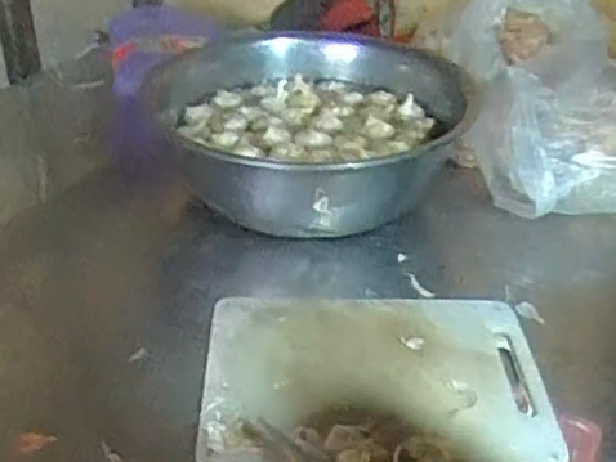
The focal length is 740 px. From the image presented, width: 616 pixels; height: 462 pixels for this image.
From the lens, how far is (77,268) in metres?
1.06

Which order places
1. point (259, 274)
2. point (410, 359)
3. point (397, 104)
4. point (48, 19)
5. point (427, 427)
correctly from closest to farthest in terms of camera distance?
point (427, 427) → point (410, 359) → point (259, 274) → point (397, 104) → point (48, 19)

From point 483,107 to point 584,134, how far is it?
0.14m

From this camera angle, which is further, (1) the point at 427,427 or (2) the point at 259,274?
(2) the point at 259,274

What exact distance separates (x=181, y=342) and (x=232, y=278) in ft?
0.68

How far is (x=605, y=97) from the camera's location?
3.426 ft

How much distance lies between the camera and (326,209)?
87.7 cm

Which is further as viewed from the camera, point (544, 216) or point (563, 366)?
point (544, 216)

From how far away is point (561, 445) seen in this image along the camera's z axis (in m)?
0.69

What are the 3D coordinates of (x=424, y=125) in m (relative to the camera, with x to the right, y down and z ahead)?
(0.168, -0.152, 1.066)

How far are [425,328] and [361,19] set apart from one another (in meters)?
0.68

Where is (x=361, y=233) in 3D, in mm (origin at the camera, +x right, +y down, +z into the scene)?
(68, 3, 939)

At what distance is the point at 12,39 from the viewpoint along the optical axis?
1.41m

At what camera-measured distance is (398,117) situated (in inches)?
41.97

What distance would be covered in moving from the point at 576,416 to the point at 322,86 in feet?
2.09

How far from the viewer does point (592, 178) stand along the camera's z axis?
98.1 cm

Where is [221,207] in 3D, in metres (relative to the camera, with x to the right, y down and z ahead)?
(-0.109, -0.029, 0.920)

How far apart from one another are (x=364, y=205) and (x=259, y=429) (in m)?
0.33

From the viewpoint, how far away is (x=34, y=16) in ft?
4.46

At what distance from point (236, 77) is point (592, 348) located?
62.9cm

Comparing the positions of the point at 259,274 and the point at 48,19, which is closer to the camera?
the point at 259,274

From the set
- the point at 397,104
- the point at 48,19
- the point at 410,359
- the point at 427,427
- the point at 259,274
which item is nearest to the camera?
the point at 427,427

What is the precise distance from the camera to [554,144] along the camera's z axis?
1.01 meters
